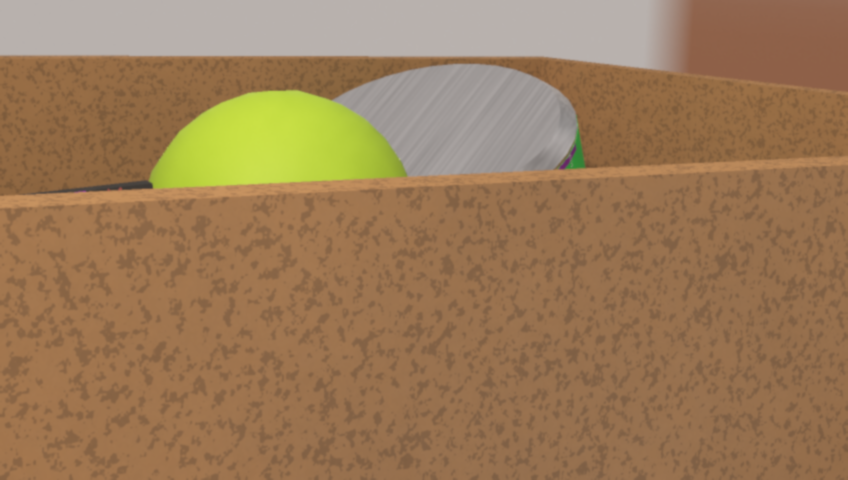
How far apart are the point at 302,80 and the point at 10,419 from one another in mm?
328

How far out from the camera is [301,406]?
0.270m

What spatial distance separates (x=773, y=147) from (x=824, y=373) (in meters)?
0.206

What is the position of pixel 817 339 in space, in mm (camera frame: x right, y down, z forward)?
(72, 18, 339)

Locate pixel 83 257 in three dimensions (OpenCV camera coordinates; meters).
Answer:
(-0.045, 0.002, 0.245)

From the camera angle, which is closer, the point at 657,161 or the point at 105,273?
the point at 105,273

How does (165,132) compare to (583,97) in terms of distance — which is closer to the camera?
(165,132)

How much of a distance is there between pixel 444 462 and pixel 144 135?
0.868ft

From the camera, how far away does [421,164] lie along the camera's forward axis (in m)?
0.496

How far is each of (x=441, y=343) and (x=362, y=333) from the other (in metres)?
0.015

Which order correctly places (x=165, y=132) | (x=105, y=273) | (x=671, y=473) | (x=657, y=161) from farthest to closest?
(x=657, y=161) → (x=165, y=132) → (x=671, y=473) → (x=105, y=273)

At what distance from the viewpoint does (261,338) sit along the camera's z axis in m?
0.264

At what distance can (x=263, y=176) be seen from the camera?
0.379 metres

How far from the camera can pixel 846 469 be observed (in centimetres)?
35.0

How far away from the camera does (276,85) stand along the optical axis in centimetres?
55.6

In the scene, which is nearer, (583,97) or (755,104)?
(755,104)

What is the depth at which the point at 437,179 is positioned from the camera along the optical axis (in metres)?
0.287

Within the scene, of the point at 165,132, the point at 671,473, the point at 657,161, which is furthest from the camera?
the point at 657,161

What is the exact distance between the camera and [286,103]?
39.3 cm

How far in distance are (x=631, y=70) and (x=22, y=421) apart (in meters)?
0.369

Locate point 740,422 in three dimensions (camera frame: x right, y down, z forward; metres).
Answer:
(0.056, 0.032, 0.330)

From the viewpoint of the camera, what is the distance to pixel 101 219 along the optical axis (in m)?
0.246
